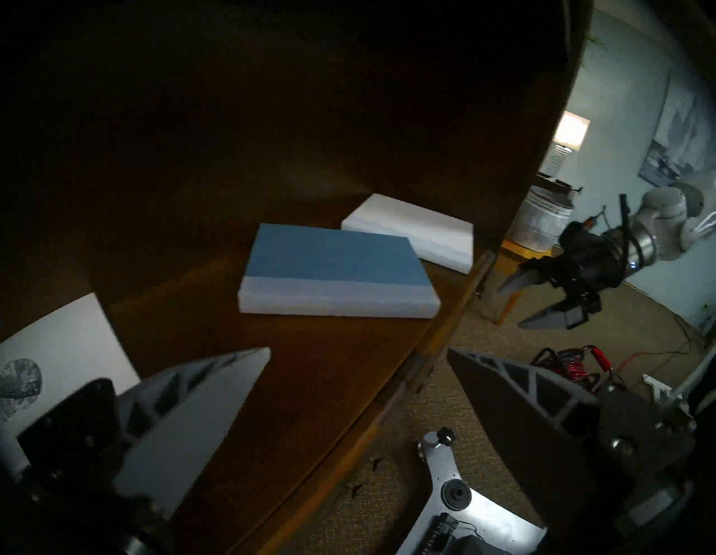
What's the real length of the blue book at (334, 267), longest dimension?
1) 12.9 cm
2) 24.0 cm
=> 2
